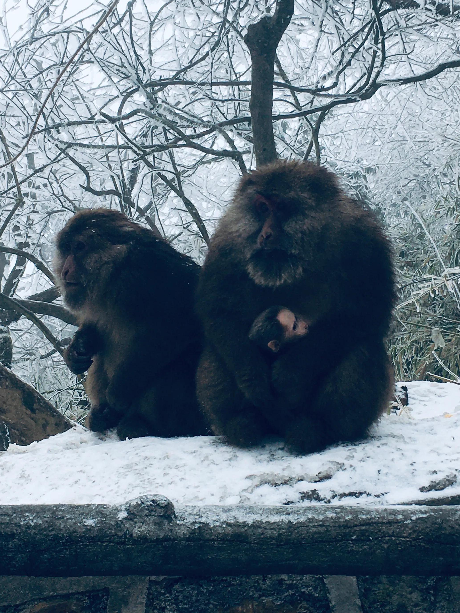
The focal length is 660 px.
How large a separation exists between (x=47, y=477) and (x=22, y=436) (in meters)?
1.90

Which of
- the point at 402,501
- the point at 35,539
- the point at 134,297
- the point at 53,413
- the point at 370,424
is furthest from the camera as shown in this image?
the point at 53,413

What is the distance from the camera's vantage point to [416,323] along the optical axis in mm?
4624

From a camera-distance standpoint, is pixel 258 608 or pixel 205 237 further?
pixel 205 237

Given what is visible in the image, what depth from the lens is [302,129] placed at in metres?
6.63

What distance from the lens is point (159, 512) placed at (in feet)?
5.65

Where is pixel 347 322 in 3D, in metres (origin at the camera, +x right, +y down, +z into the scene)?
(0.49, 0.06, 2.72)

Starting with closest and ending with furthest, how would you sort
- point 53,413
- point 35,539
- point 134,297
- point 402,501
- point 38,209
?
1. point 35,539
2. point 402,501
3. point 134,297
4. point 53,413
5. point 38,209

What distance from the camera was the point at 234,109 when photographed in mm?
6039

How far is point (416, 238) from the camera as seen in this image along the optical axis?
252 inches

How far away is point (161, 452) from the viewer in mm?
2797

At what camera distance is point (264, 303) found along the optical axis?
2.80 metres

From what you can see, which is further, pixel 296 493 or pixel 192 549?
pixel 296 493

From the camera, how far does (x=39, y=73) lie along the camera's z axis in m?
5.36

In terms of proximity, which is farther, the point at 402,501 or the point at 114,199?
the point at 114,199

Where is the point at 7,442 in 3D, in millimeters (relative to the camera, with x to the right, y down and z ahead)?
(-2407, 1469, 7189)

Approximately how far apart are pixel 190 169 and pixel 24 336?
3.55 metres

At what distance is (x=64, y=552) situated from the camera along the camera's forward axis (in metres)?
1.67

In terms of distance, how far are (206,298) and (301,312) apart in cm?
42

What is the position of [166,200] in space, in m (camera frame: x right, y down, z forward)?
(-0.65, -1.09, 6.73)

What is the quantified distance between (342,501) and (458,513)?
0.51m

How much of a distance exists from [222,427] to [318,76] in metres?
4.39

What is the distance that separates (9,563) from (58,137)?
507cm
